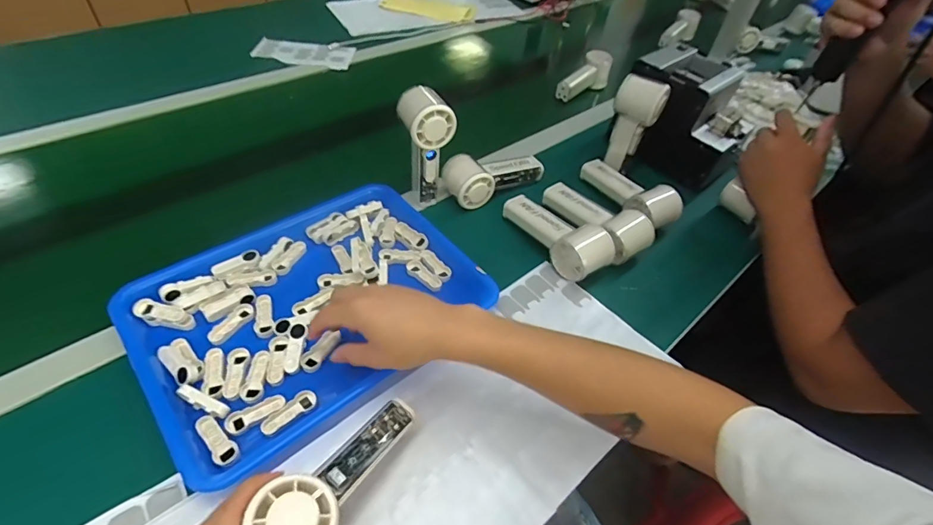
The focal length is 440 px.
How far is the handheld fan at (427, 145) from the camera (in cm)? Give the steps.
Edges: (421, 85), (432, 204)
Physical size ≈ 15.6 cm
Size in the image = √((432 − 421)² + (204 − 85)²) = 120 px
Distance = focal length × physical size ÷ size in the image = 440 × 15.6 ÷ 120 = 57.2 cm
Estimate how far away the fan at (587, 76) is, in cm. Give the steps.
Edges: (609, 53), (562, 102)
Physical size ≈ 13.5 cm
Size in the image = √((609 − 562)² + (102 − 53)²) = 68 px
Distance = focal length × physical size ÷ size in the image = 440 × 13.5 ÷ 68 = 87.4 cm
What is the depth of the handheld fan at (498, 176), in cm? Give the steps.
Edges: (450, 193), (533, 156)
Physical size ≈ 13.4 cm
Size in the image = √((533 − 450)² + (193 − 156)²) = 91 px
Distance = focal length × physical size ÷ size in the image = 440 × 13.4 ÷ 91 = 64.8 cm
